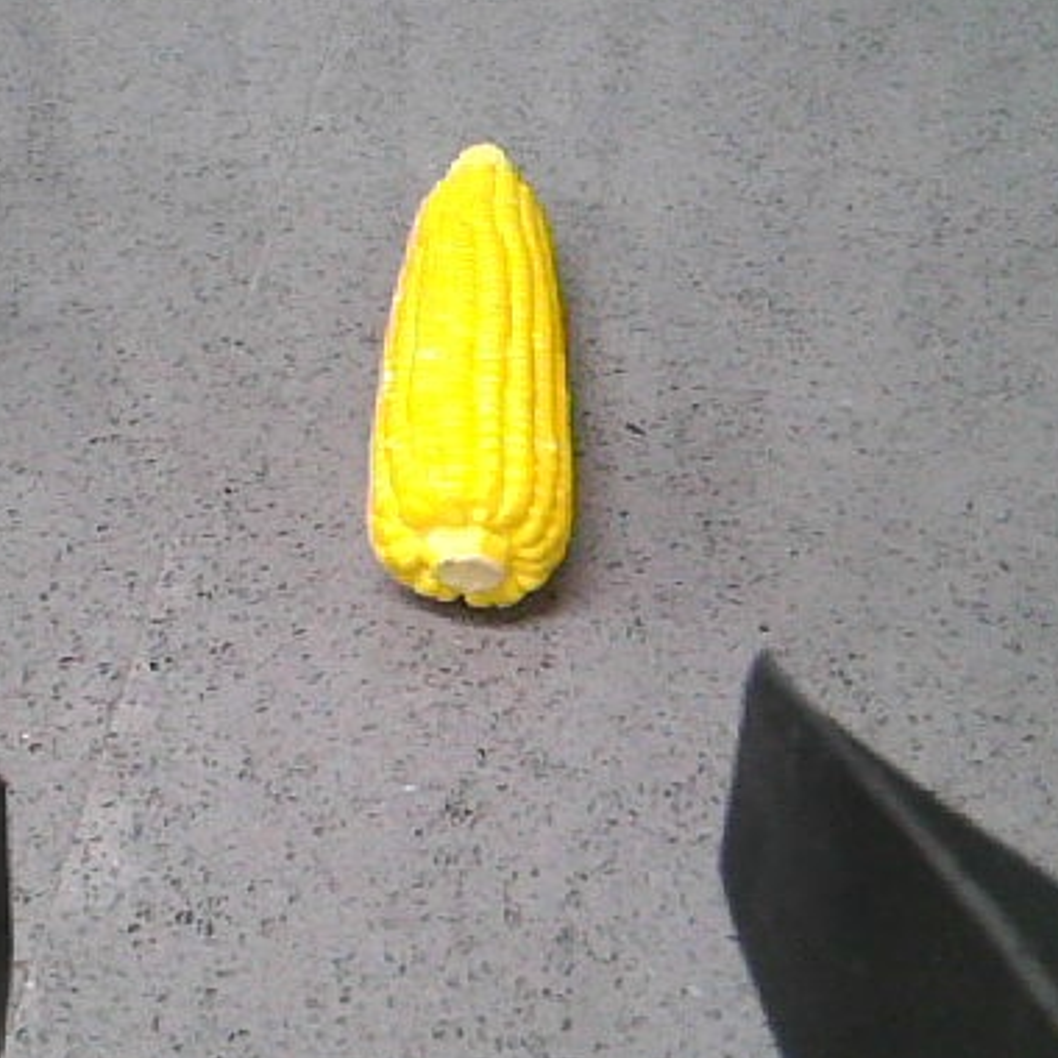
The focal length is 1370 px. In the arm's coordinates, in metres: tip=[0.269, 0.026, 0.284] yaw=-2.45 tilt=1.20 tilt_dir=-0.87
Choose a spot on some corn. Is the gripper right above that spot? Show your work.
Corn: pixel (471, 463)
Spot straight below the gripper: below the image
Error right in the image ≈ 0.023 m
Error up in the image ≈ 0.174 m
Image right, in the arm's axes = (cos(yaw), sin(yaw)) = (cos(-2.45), sin(-2.45)) = (-0.770, -0.638)
Image up, in the arm's axes = (-sin(yaw), cos(yaw)) = (0.638, -0.770)
Move = error right * image right + error up * image up = 0.023 * (-0.770, -0.638) + 0.174 * (0.638, -0.770) = (0.093, -0.149) m
Target = tip + move = (0.269, 0.026) + (0.093, -0.149) = (0.362, -0.123) m
Distance to move = sqrt(0.093^2 + (-0.149)^2) = 0.176 m
Lined up (within 0.02 m)? 0.176 >= 0.02, so no
